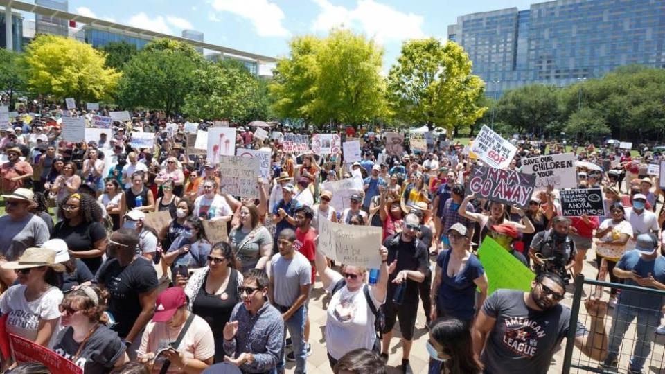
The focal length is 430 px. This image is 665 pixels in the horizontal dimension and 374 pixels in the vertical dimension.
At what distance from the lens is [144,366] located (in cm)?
257

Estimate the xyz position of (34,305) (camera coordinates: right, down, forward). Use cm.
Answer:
(-236, 94, 342)

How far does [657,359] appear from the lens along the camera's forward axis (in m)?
5.42

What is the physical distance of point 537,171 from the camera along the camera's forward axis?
8398 mm

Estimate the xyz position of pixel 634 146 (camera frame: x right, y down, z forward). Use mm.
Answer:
(42015, -5644, 60062)

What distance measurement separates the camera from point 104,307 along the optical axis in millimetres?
3209

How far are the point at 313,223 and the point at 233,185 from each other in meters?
1.58

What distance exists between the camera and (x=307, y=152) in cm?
1438

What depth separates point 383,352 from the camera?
519cm

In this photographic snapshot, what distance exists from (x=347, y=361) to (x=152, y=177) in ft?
24.7

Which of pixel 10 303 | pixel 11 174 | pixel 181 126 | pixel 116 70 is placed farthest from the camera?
pixel 116 70

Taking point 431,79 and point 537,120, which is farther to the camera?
point 537,120

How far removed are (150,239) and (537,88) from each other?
84.7 metres

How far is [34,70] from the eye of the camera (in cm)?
4288

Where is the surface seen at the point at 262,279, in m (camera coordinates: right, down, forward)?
(-0.56, 0.75, 3.50)

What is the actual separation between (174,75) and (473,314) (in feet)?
143

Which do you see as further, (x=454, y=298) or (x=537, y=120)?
(x=537, y=120)

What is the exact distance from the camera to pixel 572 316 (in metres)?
3.50

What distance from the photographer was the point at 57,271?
12.3 feet

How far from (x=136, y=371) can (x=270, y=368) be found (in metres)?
1.15

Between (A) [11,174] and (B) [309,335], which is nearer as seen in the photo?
(B) [309,335]

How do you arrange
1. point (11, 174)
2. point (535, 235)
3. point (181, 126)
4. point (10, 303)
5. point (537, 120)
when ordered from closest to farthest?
point (10, 303) < point (535, 235) < point (11, 174) < point (181, 126) < point (537, 120)

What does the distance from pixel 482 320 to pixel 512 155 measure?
6.85 m
